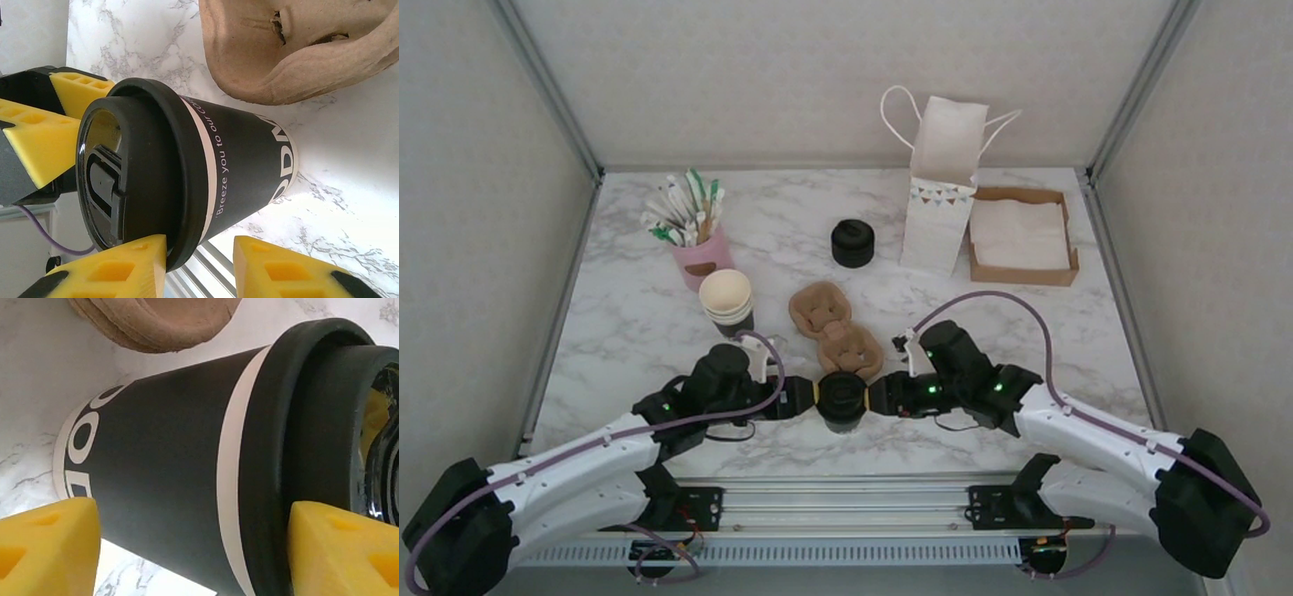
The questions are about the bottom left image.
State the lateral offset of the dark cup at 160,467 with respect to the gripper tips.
Around 0.011 m to the left.
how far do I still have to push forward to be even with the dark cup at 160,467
Still 0.031 m.
